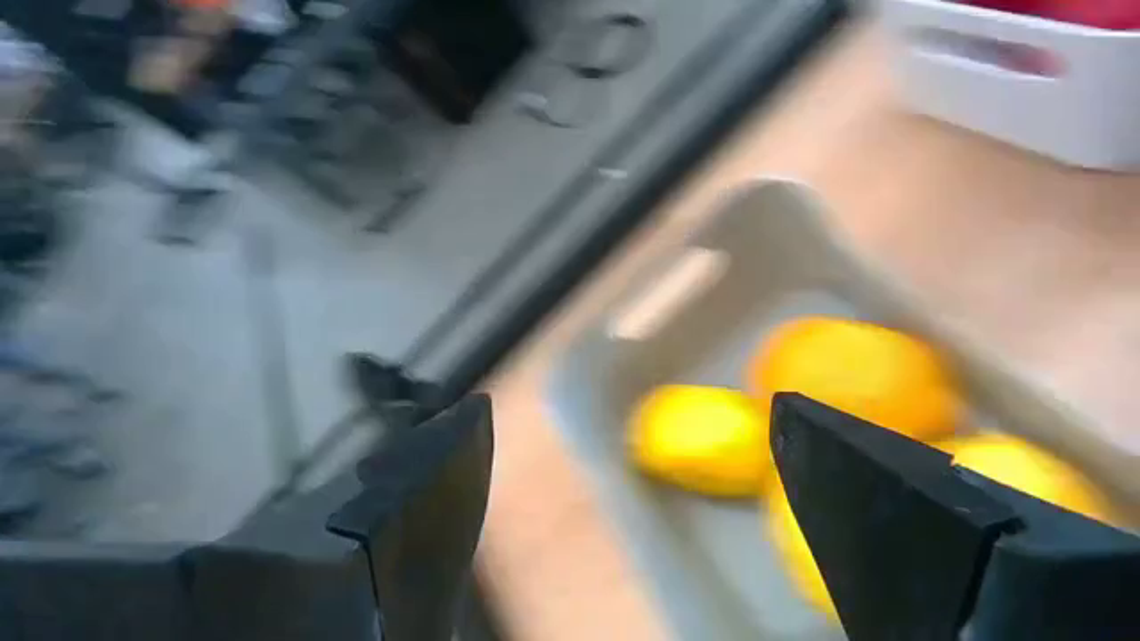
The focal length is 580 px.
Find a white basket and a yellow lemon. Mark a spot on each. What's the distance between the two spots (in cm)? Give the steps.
White basket: pixel (1062, 113), depth ≈ 23.0 cm
Yellow lemon: pixel (699, 426), depth ≈ 24.9 cm
Gap in the image plane ≈ 19.2 cm
Depth gap = 24.9 − 23.0 = 1.9 cm
Distance = √(gap in the image plane² + depth gap²) = √(19.2² + 1.9²) = 19.3 cm
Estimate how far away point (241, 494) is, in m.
2.164
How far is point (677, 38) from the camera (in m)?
1.931
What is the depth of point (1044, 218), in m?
0.252
